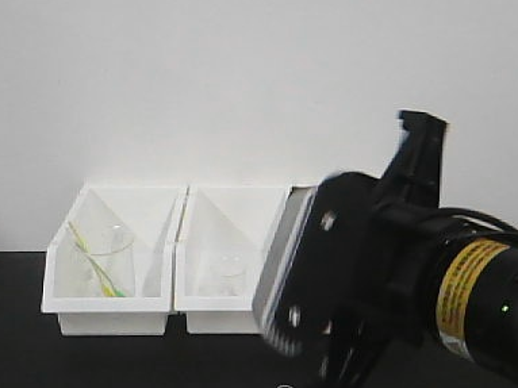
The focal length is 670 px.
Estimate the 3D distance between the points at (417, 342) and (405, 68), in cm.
67.5
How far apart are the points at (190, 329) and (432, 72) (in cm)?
47.8
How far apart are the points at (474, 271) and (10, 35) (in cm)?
79.9
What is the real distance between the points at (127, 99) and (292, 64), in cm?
23.6
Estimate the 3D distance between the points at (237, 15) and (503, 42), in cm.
36.7
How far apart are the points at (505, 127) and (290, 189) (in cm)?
32.4
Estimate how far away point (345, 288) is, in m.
0.28
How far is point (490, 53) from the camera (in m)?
0.92
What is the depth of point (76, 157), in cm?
97.0
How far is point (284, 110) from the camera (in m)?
0.95
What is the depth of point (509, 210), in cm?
101.6
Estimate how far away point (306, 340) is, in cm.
28.4
